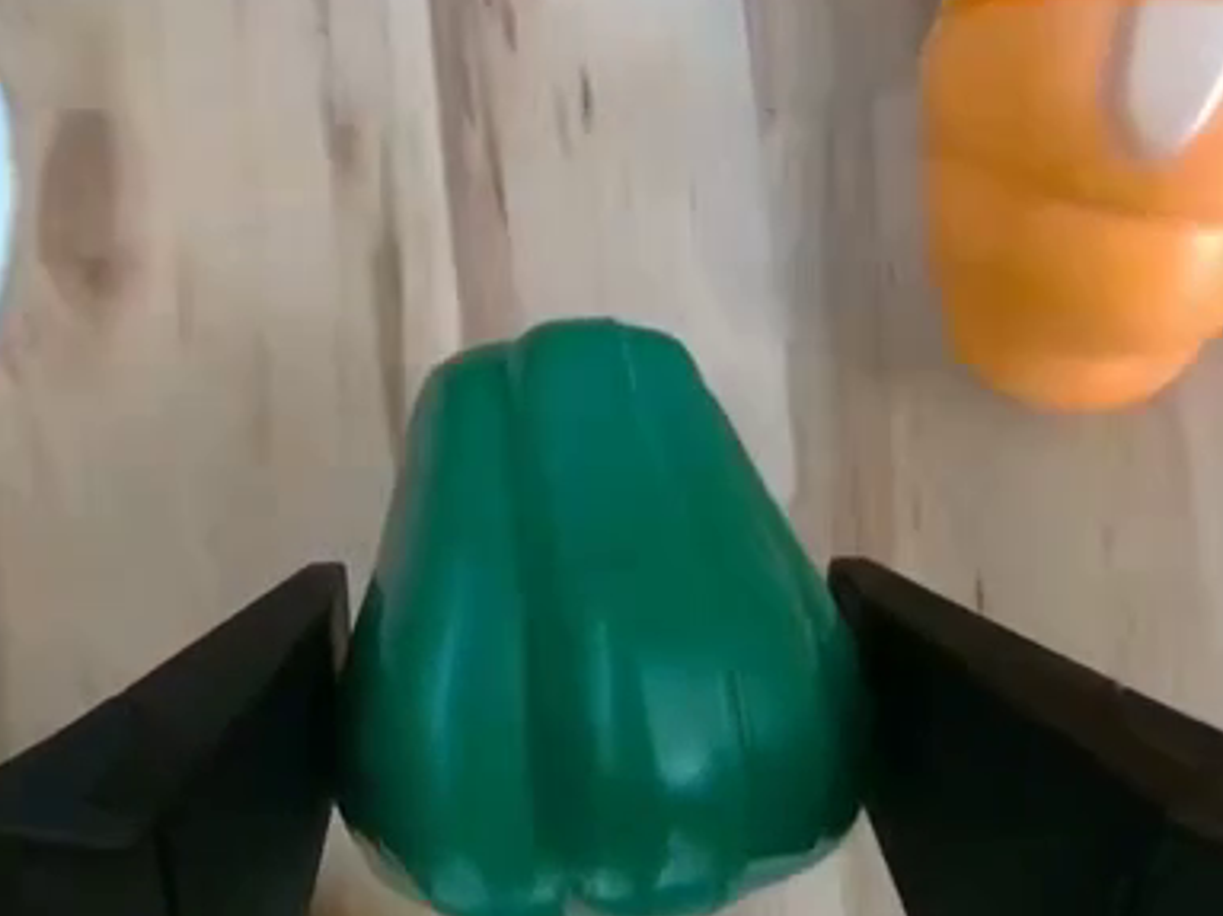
[request] To pick up the green toy pepper at (x=605, y=700), how wide is it across? [m] Round it.
[reply] About 0.04 m.
